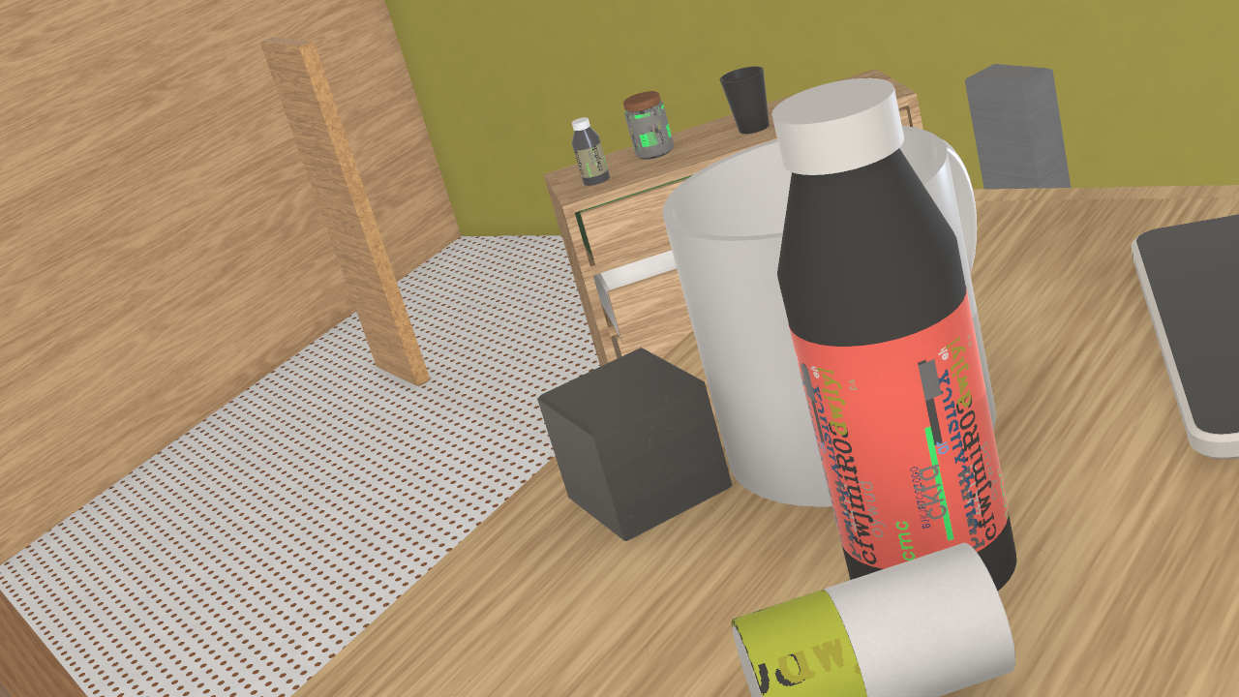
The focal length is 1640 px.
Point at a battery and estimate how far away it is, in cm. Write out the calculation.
Pixel: (883, 633)
Endpoints: (748, 686), (1001, 603)
Span in pixels = sqrt((1001 - 748)^2 + (686 - 603)^2) = 266 px
Actual span ≈ 6.3 cm
Distance from the camera = focal length * actual span / span in pixels = 1640 * 6.3 / 266 = 38.8 cm
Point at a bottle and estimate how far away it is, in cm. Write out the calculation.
Pixel: (885, 338)
Endpoints: (798, 360), (972, 325)
Span in pixels = sqrt((972 - 798)^2 + (360 - 325)^2) = 177 px
Actual span ≈ 4.4 cm
Distance from the camera = focal length * actual span / span in pixels = 1640 * 4.4 / 177 = 40.8 cm
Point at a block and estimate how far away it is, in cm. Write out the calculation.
Pixel: (635, 442)
Endpoints: (601, 365), (673, 517)
Span in pixels = sqrt((673 - 601)^2 + (517 - 365)^2) = 168 px
Actual span ≈ 5.4 cm
Distance from the camera = focal length * actual span / span in pixels = 1640 * 5.4 / 168 = 52.7 cm
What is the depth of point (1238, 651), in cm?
38.8
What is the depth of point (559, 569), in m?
0.50
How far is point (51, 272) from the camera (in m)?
3.69
